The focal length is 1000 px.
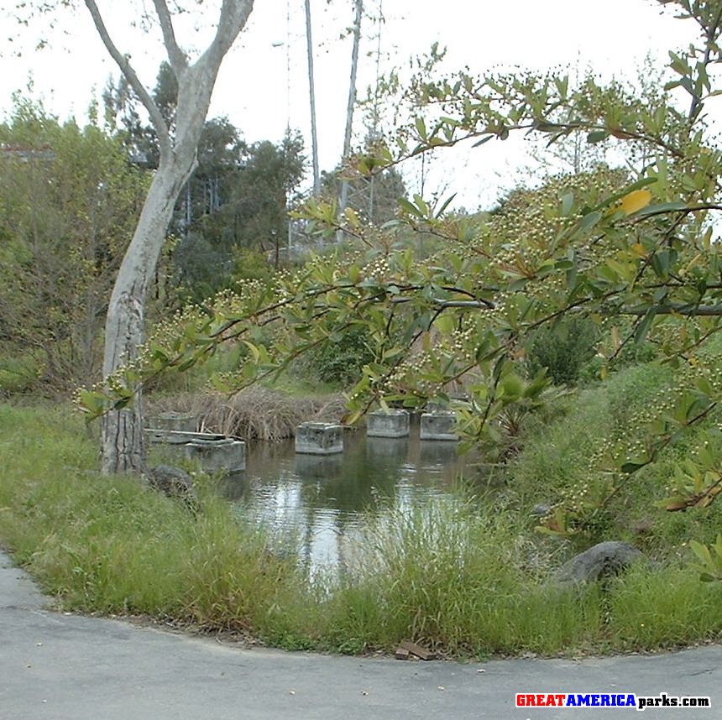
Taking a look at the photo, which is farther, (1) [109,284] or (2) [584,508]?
(1) [109,284]

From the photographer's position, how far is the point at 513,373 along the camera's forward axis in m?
2.30

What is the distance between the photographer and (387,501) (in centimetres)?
1117

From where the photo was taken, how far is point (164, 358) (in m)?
2.36

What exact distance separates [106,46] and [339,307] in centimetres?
951

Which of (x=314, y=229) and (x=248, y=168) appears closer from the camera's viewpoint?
(x=314, y=229)

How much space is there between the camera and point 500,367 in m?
2.25

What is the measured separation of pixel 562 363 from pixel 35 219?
29.2ft

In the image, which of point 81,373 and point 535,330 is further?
point 81,373

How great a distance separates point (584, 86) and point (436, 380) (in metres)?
0.96

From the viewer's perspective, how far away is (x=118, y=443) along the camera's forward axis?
11094 mm

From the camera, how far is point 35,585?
24.5ft

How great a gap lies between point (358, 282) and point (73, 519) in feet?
23.9

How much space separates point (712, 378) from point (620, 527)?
26.8ft

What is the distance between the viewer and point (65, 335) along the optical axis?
52.8ft

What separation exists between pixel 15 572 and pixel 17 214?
9337 millimetres

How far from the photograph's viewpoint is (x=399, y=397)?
2.44m

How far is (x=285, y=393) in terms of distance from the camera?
2148 centimetres

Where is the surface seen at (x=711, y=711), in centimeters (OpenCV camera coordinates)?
(178, 179, 510)

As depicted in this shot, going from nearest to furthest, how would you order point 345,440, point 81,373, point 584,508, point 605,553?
point 584,508, point 605,553, point 81,373, point 345,440

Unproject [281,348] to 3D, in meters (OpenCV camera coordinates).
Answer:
(-0.19, -0.03, 2.44)

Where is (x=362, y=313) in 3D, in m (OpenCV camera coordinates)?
(0.00, -0.11, 2.40)

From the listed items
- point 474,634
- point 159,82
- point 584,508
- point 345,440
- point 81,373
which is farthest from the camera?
point 159,82
